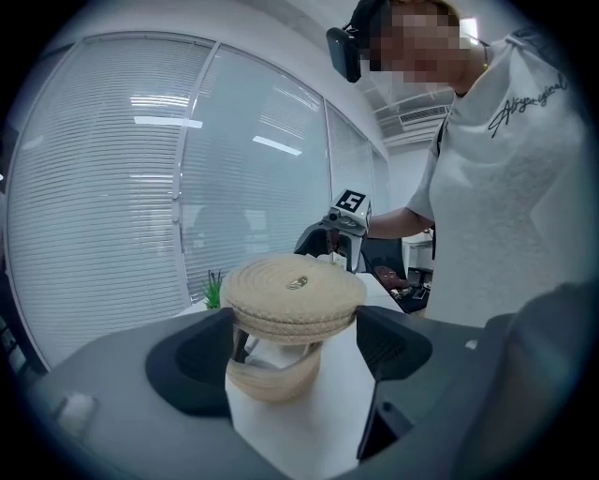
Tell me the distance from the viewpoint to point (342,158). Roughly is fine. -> 130 centimeters
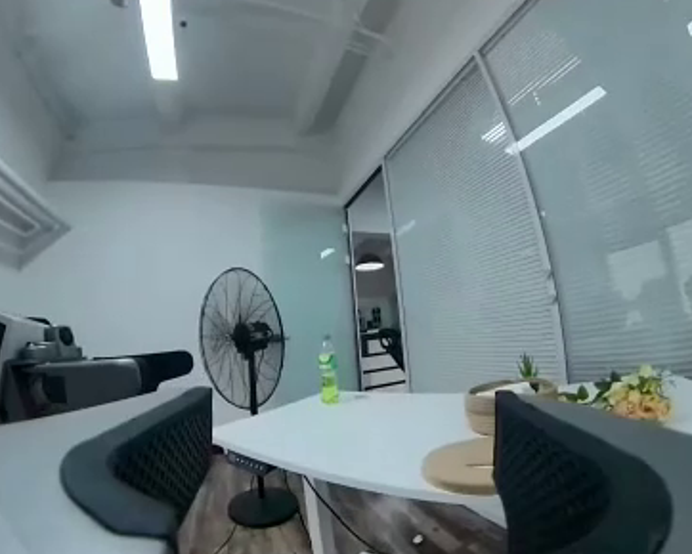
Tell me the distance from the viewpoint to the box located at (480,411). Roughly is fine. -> 55 centimeters
